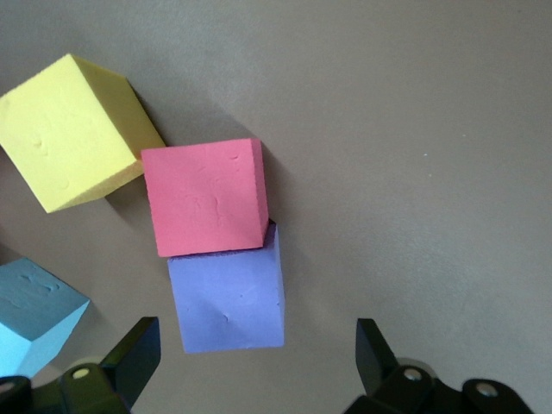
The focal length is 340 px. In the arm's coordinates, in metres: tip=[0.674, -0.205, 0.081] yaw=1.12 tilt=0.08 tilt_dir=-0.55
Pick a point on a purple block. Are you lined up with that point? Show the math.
Purple block: at (229, 297)
Where the gripper would land: (261, 311)
Gap right in the picture ≈ -0.017 m
Gap up in the picture ≈ 0.008 m
Picture right, in the arm's axes = (cos(yaw), sin(yaw)) = (cos(1.12), sin(1.12)) = (0.436, 0.900)
Picture up, in the arm's axes = (-sin(yaw), cos(yaw)) = (-0.900, 0.436)
Move = gap right × picture right + gap up × picture up = -0.017 × (0.436, 0.900) + 0.008 × (-0.900, 0.436) = (-0.015, -0.012) m
Goal = tip + move = (0.674, -0.205) + (-0.015, -0.012) = (0.659, -0.217) m
Length of the move = √((-0.015)² + (-0.012)²) = 0.019 m
Lined up (within 0.02 m)? 0.019 < 0.02, so yes
